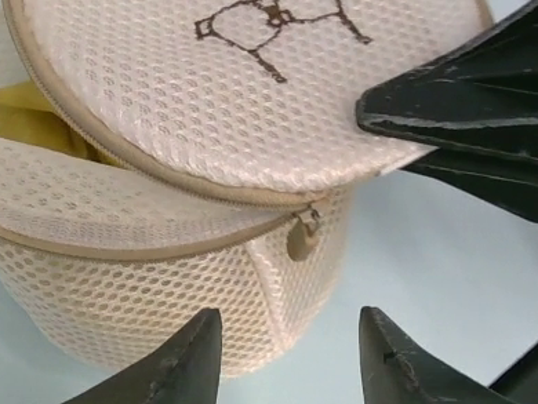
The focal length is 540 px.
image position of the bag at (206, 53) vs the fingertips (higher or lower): higher
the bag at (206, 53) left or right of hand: left
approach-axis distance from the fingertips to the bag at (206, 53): 2.5 in
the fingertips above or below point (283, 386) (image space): above
